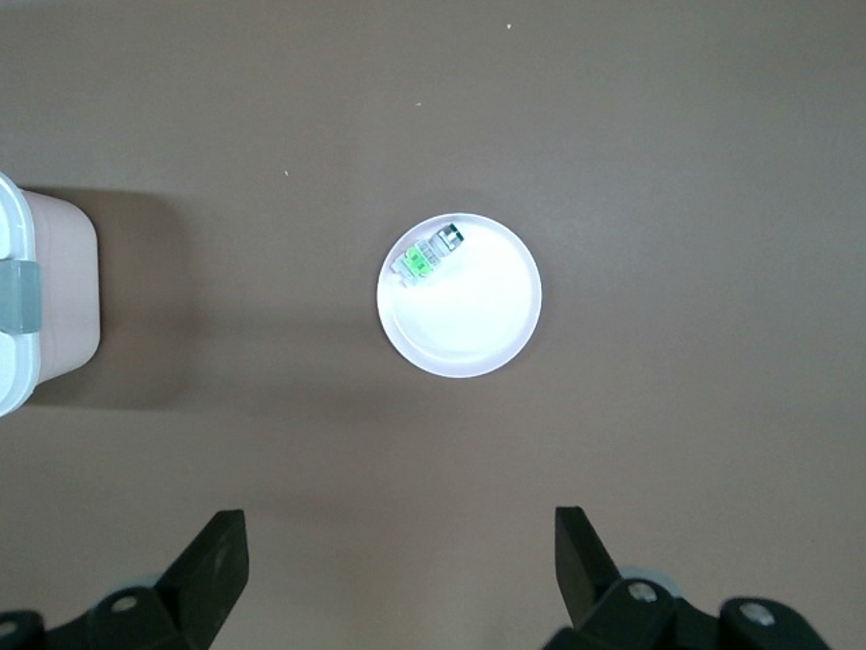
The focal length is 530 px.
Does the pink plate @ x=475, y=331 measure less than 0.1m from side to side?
no
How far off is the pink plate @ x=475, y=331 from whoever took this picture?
61cm
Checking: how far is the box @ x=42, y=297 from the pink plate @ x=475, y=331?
44cm
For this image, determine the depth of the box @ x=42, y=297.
49cm
